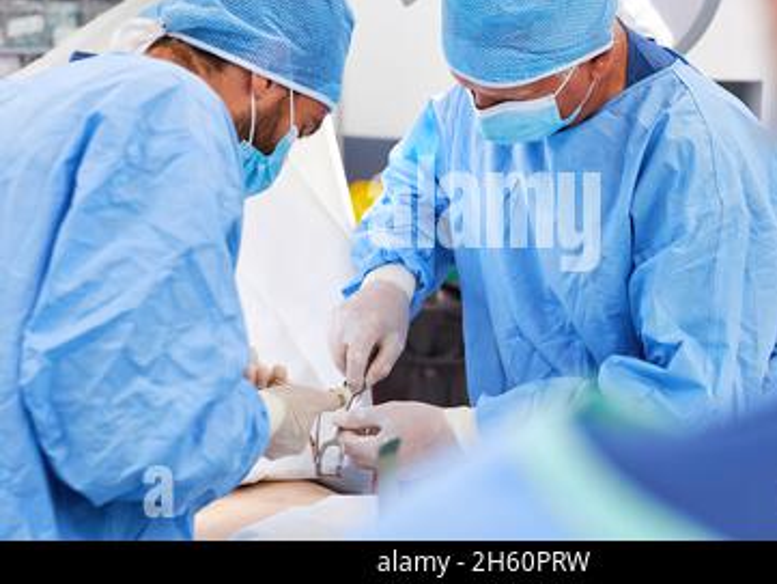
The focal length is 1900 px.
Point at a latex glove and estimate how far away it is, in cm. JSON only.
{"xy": [405, 429], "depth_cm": 250.2}
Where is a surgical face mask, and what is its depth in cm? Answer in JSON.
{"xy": [528, 117], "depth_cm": 260.6}
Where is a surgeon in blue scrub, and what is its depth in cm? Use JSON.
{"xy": [573, 216], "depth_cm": 257.5}
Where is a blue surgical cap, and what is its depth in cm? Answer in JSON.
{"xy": [267, 22], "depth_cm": 242.6}
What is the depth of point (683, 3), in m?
2.71
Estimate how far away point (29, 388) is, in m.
2.00
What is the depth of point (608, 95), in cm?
263.9
